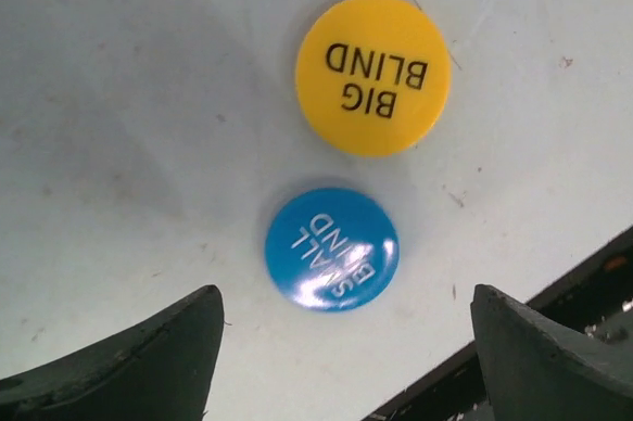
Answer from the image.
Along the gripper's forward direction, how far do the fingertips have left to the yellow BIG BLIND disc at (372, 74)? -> 5.4 centimetres along the approach axis.
